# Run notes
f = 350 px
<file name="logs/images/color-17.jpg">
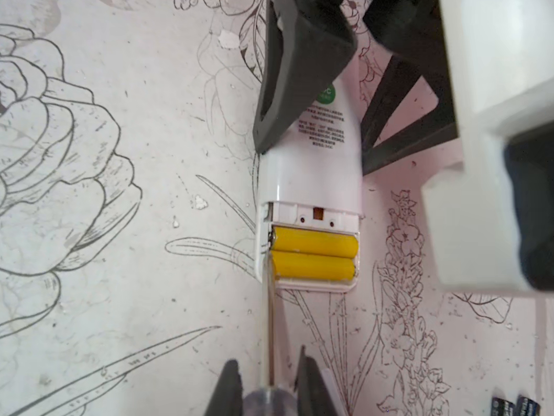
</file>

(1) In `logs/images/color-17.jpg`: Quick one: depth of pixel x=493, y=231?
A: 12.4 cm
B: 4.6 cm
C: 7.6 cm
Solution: C
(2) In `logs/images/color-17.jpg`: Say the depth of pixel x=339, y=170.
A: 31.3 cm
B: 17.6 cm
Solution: B
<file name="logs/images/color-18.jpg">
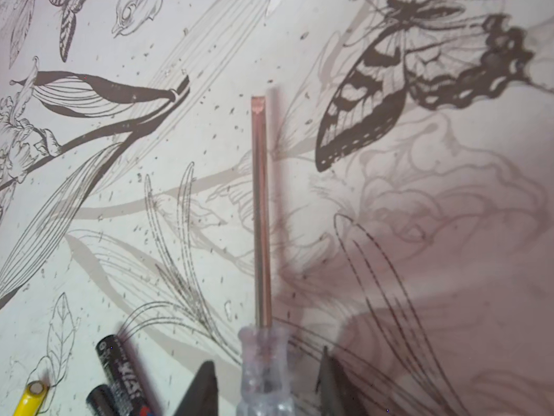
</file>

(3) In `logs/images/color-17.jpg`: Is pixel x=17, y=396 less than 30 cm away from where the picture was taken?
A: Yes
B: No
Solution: A
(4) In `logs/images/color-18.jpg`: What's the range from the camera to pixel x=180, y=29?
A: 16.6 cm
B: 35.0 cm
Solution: A
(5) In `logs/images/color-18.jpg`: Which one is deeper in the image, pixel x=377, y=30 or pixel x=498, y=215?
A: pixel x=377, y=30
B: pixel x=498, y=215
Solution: A
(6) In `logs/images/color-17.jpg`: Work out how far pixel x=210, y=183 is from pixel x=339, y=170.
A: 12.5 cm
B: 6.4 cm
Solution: B
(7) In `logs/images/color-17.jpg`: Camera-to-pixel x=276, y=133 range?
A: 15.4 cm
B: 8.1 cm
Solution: A
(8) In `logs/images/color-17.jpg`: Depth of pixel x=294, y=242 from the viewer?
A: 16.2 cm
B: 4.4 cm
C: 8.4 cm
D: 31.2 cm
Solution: A
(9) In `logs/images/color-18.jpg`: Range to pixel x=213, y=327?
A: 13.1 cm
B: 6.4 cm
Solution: A
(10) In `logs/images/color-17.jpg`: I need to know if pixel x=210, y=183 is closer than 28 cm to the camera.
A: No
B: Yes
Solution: B
